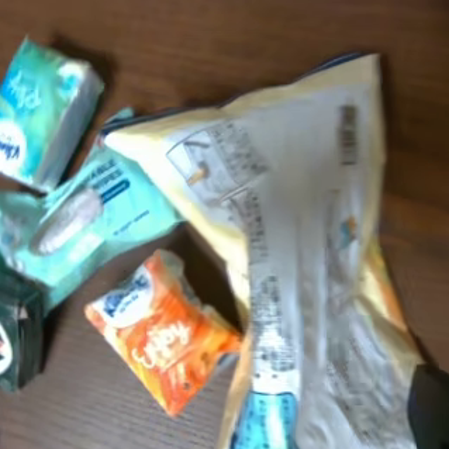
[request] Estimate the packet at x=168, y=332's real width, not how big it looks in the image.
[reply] 62 mm
